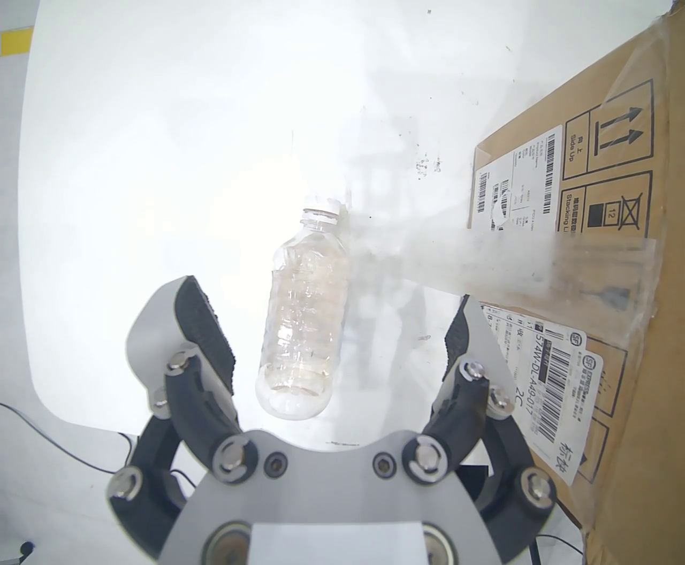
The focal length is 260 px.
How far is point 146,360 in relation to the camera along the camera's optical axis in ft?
0.260

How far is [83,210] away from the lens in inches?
9.19

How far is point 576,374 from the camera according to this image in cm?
12.5

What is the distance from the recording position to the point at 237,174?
232 mm

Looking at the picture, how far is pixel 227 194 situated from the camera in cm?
23.5

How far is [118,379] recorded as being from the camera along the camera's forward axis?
26.1 centimetres

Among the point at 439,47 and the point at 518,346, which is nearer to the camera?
the point at 518,346

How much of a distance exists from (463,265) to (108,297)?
0.354 meters

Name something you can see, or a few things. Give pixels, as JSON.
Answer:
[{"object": "clear plastic bottle", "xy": [305, 321]}]

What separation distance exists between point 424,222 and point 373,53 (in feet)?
0.516

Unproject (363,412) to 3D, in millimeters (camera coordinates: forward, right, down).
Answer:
(271, 31, 137)

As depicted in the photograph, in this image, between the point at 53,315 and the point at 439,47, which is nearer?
the point at 439,47

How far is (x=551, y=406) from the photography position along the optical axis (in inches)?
5.52

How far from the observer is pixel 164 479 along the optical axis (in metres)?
0.066

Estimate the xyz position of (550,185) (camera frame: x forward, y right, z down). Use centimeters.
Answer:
(14.2, 12.7, -5.8)

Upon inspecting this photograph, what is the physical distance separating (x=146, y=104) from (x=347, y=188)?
0.201 meters

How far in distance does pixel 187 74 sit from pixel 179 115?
0.037 metres

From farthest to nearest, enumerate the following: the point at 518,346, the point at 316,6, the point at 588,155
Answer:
the point at 316,6, the point at 518,346, the point at 588,155
